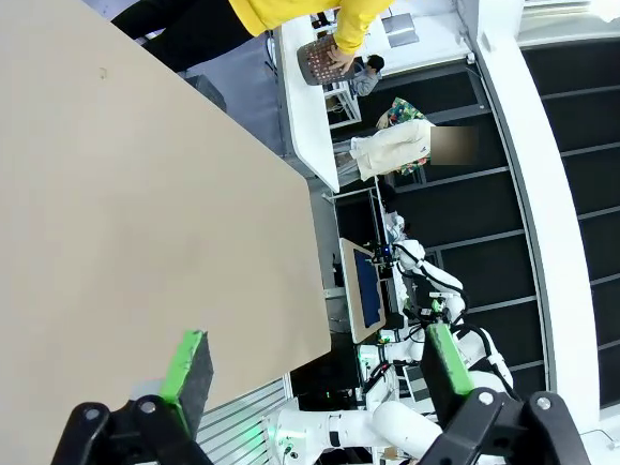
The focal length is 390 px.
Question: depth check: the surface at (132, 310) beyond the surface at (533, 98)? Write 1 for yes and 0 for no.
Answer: 0

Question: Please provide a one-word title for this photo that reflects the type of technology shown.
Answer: Robotics

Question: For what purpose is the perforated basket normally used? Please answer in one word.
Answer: Storage

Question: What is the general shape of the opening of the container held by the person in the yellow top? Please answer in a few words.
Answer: Rounded

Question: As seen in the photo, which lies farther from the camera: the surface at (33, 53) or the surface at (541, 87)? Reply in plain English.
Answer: The surface at (541, 87) is further.

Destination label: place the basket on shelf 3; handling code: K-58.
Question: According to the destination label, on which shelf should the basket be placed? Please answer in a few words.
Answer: Shelf 3

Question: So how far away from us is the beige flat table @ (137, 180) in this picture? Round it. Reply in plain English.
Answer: About 0.5 m from the camera.

